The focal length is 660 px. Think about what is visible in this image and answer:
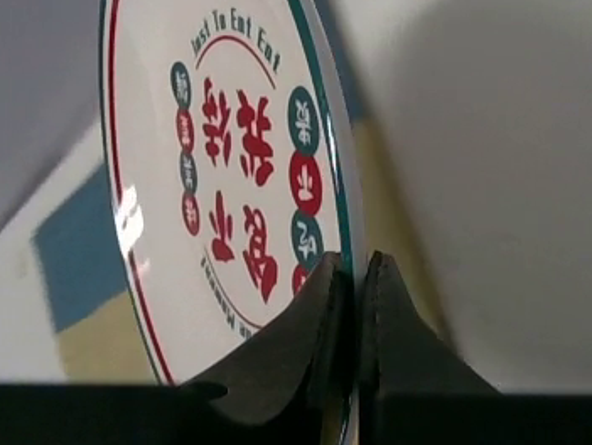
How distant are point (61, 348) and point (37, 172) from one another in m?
0.175

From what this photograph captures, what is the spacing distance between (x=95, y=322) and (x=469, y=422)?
2.074 feet

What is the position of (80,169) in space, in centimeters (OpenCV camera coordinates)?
(-19.2, -4.8, 62.4)

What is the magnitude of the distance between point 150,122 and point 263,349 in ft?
0.602

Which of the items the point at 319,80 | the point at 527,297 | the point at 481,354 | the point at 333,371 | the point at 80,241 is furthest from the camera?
the point at 80,241

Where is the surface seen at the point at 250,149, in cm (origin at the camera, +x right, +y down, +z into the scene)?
(-1.3, -2.2, 20.5)

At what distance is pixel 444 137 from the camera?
1.034 feet

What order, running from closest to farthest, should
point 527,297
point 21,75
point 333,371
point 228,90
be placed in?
point 333,371
point 228,90
point 527,297
point 21,75

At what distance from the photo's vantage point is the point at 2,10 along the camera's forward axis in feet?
1.460

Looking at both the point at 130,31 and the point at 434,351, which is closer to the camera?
the point at 434,351

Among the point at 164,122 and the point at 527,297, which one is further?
the point at 527,297

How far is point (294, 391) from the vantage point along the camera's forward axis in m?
0.074

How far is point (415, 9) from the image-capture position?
32.1 cm

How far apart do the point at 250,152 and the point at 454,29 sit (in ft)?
0.496

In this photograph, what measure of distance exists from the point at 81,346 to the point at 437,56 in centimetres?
47.8

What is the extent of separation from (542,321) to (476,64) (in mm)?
121

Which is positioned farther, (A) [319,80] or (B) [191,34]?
(B) [191,34]

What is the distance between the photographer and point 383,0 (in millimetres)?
337

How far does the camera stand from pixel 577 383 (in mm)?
274

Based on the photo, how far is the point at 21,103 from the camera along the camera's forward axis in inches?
22.02

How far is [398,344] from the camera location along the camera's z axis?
90mm

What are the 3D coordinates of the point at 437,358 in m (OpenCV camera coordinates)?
(0.019, 0.018, 0.085)

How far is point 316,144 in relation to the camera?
171 mm
